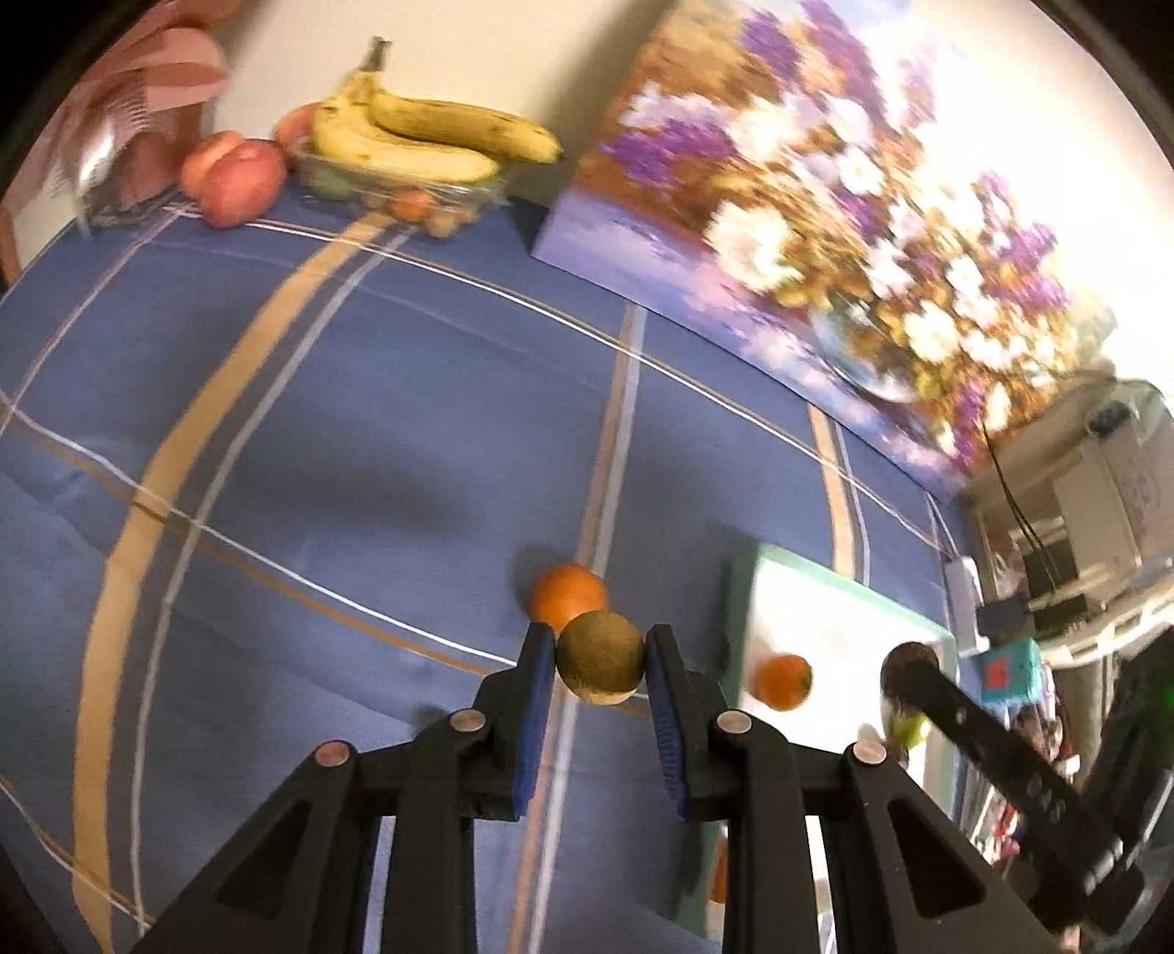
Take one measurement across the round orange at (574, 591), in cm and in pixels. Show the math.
True span ~ 3.5 cm
Opposite edges: (530, 614), (600, 578)
Apparent span = sqrt((600 - 530)**2 + (614 - 578)**2) = 79 px
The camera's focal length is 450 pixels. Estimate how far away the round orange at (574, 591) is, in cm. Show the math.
Distance = focal length * true span / apparent span = 450 * 3.5 / 79 = 19.9 cm
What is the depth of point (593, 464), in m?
0.256
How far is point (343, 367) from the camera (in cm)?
21.3
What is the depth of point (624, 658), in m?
0.112
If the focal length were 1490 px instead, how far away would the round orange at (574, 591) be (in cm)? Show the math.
Distance = focal length * true span / apparent span = 1490 * 3.5 / 79 = 66.0 cm
